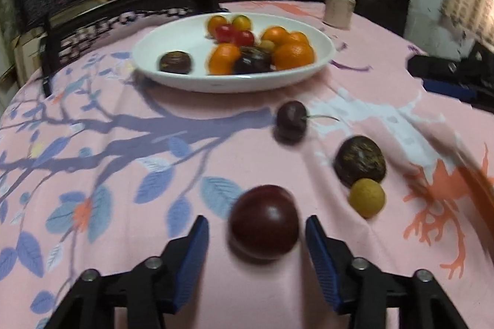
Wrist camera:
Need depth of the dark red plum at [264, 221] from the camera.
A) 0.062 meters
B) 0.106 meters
B
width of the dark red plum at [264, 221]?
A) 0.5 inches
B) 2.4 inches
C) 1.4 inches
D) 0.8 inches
C
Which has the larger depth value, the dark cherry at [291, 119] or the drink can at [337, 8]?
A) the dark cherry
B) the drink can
B
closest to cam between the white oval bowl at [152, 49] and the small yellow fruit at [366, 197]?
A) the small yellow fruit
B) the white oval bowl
A
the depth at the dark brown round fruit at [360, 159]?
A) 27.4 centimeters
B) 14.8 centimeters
B
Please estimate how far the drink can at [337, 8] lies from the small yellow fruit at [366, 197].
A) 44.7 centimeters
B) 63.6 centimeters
A
